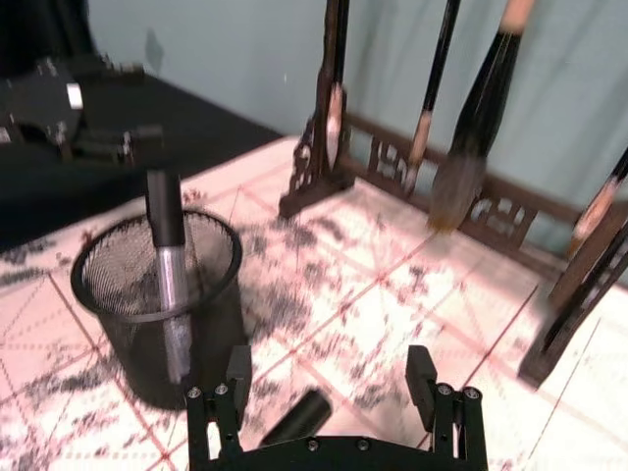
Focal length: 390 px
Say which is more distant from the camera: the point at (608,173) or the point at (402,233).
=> the point at (402,233)
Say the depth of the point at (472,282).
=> ~0.380 m
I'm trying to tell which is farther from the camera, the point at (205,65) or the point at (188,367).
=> the point at (205,65)
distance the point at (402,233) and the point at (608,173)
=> ~0.189 m
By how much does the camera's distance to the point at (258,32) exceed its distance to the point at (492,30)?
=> ~0.172 m
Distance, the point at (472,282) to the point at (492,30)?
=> ~0.228 m
